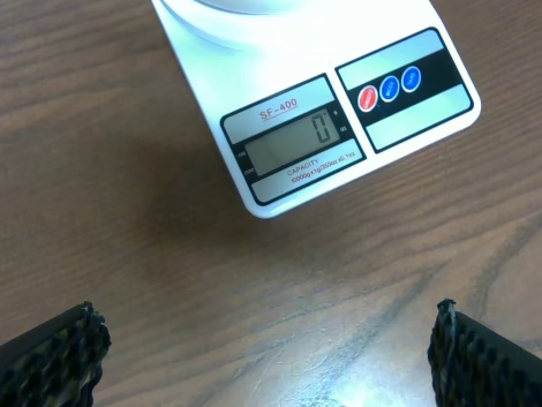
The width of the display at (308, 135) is 0.020 m.
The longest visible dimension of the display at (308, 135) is 0.051 m.
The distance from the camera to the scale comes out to 0.216 m.
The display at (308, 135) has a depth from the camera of 0.212 m.
